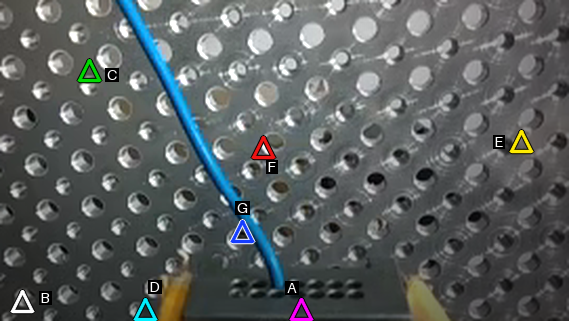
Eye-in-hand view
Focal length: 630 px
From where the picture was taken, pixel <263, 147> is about 259 mm away.
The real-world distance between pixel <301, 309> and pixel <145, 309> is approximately 170 mm.
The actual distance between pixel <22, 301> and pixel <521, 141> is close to 228 mm.
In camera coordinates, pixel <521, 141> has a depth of 251 mm.
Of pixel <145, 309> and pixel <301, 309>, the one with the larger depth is pixel <145, 309>.
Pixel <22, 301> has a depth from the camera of 287 mm.
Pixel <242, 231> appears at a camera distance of 269 mm.
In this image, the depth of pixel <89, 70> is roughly 256 mm.
